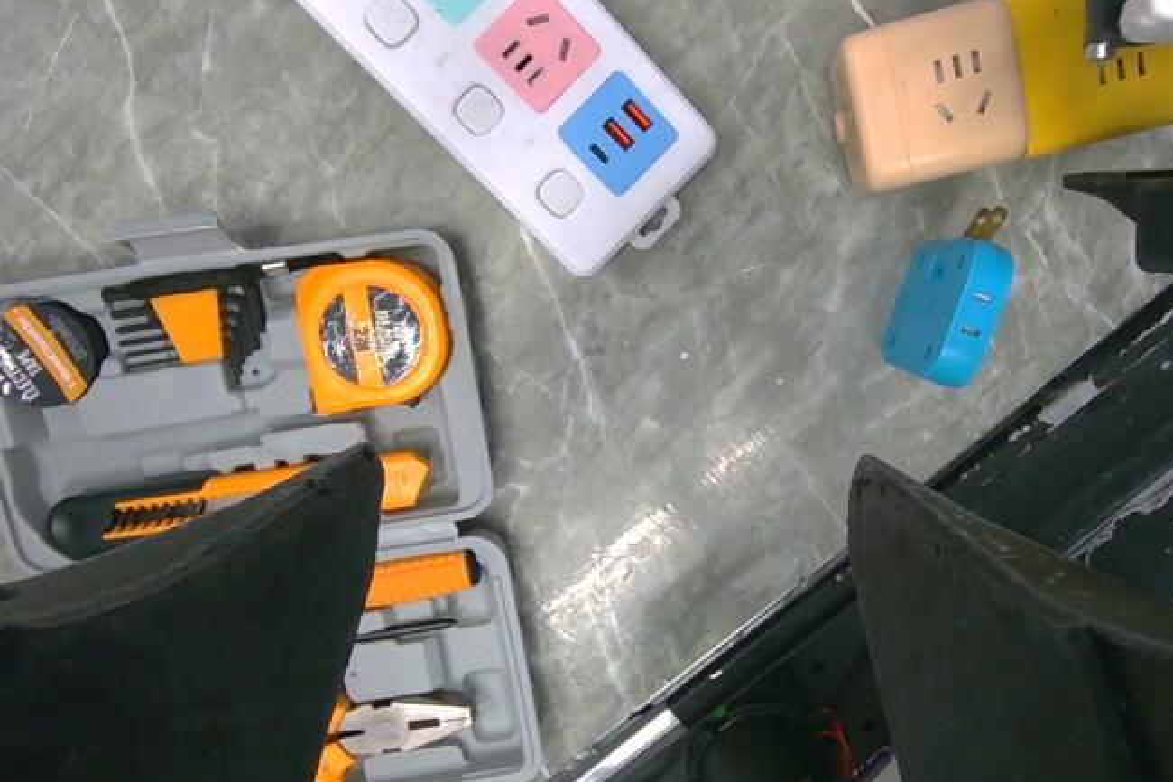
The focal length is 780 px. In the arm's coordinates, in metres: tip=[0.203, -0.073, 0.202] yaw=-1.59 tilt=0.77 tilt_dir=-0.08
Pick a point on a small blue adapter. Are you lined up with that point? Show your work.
Small blue adapter: pixel (955, 289)
Where the gripper would land if lowered straight down: (611, 360)
Offset right in the image ≈ 0.126 m
Offset up in the image ≈ 0.032 m
Image right, in the arm's axes = (cos(yaw), sin(yaw)) = (cos(-1.59), sin(-1.59)) = (-0.019, -1.000)
Image up, in the arm's axes = (-sin(yaw), cos(yaw)) = (1.000, -0.019)
Move = offset right × image right + offset up × image up = 0.126 × (-0.019, -1.000) + 0.032 × (1.000, -0.019) = (0.030, -0.127) m
Target = tip + move = (0.203, -0.073) + (0.030, -0.127) = (0.233, -0.200) m
Distance to move = √(0.030² + (-0.127)²) = 0.130 m
Lined up (within 0.02 m)? 0.130 ≥ 0.02, so no
